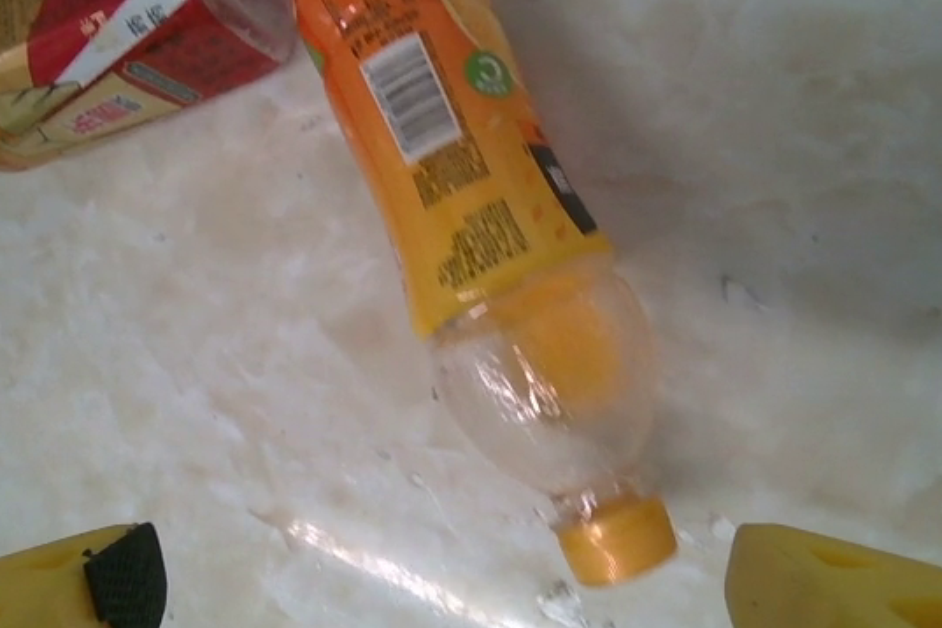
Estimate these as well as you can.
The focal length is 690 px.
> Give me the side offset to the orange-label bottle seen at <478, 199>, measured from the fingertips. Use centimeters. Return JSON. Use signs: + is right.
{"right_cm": 1.0}
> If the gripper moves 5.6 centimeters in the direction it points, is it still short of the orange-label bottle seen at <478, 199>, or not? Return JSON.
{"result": true}
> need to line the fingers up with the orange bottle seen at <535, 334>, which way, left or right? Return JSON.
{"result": "right"}
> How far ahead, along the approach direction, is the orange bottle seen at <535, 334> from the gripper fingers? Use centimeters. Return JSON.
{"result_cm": 8.8}
